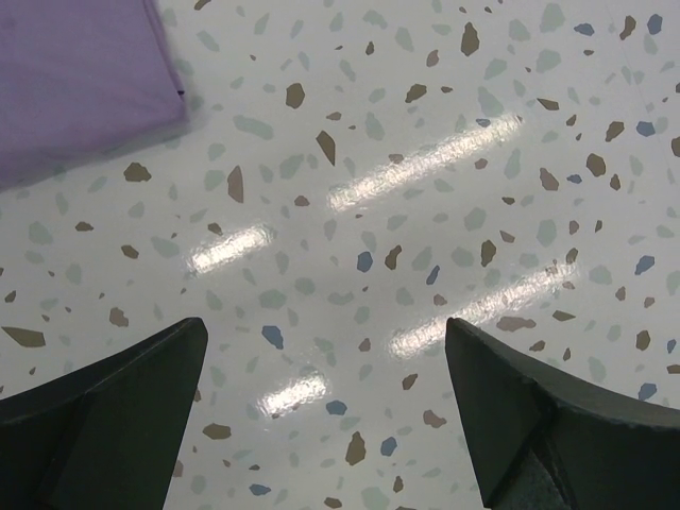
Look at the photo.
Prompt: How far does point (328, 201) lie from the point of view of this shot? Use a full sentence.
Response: Point (328, 201) has a depth from the camera of 31.3 centimetres.

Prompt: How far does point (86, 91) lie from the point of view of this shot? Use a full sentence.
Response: Point (86, 91) has a depth from the camera of 27.6 centimetres.

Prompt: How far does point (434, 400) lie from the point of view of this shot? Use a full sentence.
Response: Point (434, 400) has a depth from the camera of 32.2 centimetres.

